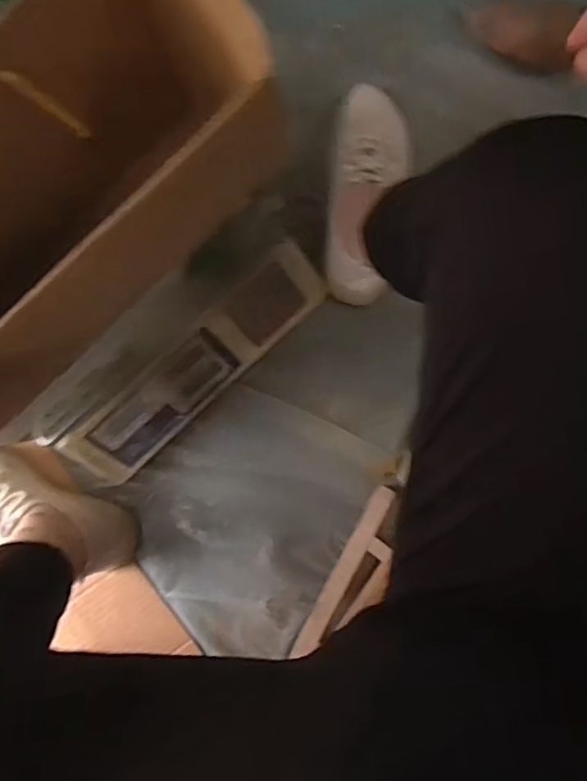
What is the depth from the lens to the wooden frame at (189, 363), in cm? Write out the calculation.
Opposite edges: (81, 470), (312, 265)
Physical size parallel to the image plane ~ 34.5 cm
Size in pixels = sqrt((312 - 81)**2 + (470 - 265)**2) = 309 px
Focal length ~ 610 px
Distance = focal length * physical size / size in pixels = 610 * 34.5 / 309 = 68.1 cm
